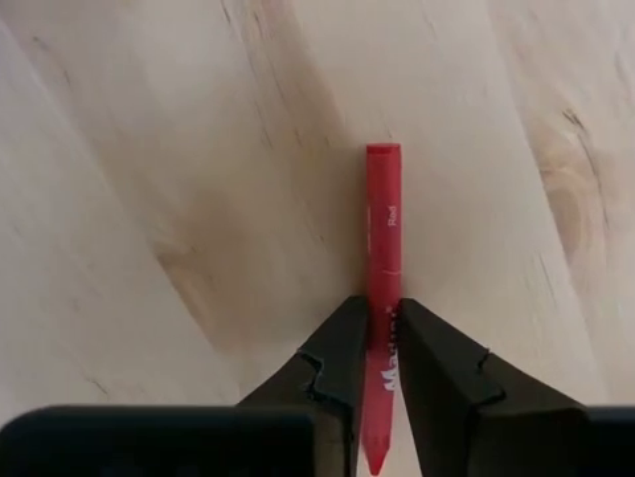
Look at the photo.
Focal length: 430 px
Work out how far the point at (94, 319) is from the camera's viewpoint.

It's about 9.2 centimeters away.

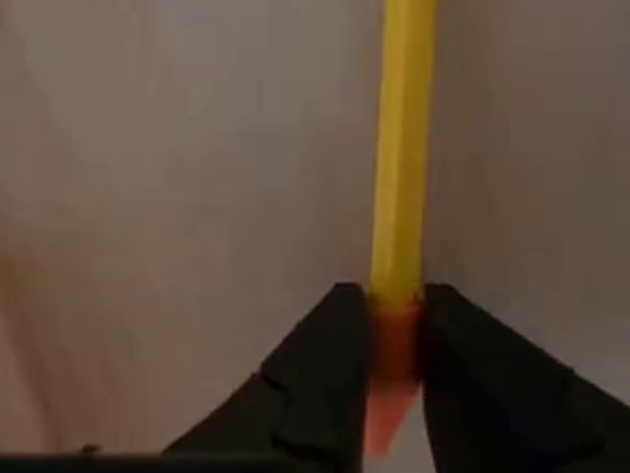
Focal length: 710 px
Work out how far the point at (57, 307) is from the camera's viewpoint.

It's about 12.8 centimeters away.

